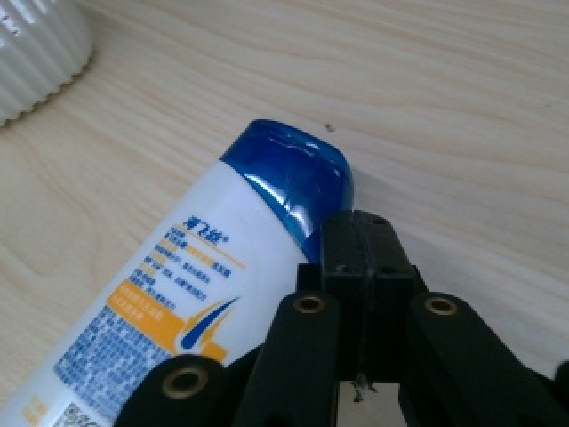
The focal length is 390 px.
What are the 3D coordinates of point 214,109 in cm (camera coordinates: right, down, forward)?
(-3.1, -4.7, 17.8)

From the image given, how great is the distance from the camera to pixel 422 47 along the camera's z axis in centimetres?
17.3

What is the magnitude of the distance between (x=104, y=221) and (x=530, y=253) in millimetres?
157

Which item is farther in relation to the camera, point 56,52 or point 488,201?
point 56,52

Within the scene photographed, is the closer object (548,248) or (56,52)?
(548,248)

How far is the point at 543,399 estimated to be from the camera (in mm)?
47

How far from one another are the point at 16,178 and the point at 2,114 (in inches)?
1.32

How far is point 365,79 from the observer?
170 mm

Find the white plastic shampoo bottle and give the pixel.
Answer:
[178, 301]

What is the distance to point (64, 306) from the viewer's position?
0.144 metres

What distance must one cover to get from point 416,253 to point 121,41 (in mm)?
190

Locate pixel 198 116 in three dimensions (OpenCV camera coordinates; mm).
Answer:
(-38, -44, 177)

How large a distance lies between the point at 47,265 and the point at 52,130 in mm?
72

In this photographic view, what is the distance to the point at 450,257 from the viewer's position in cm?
12.5

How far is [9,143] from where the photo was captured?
19.1 centimetres

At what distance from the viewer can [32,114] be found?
0.198 meters

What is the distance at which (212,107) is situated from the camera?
179 mm

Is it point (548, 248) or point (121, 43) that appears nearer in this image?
point (548, 248)
